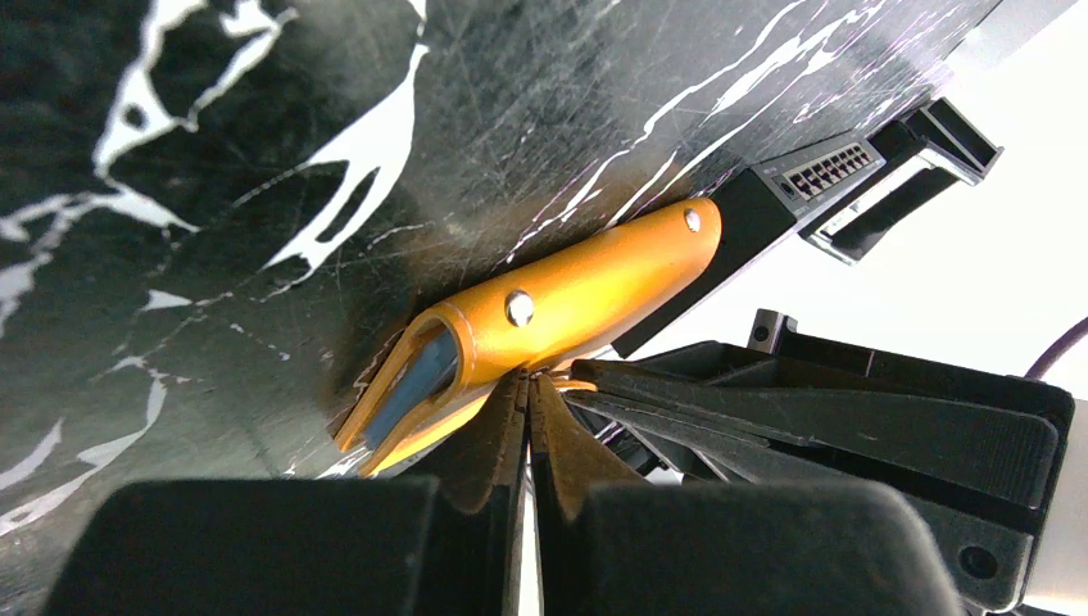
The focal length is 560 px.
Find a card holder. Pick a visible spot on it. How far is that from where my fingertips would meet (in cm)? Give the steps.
Where the fingertips would meet: at (525, 379), depth ≈ 14.9 cm
Card holder: at (578, 289), depth ≈ 12.0 cm
Forward = object depth − fingertip depth = 12.0 − 14.9 = -2.9 cm
Right of the fingertips ≈ 1.2 cm
Down from the fingertips ≈ -2.3 cm
Straight-line distance = √(forward² + right² + down²) = √((-2.9)² + 1.2² + (-2.3)²) = 3.9 cm
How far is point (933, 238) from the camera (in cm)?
73.0
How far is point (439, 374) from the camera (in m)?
0.107
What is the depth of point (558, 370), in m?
0.150
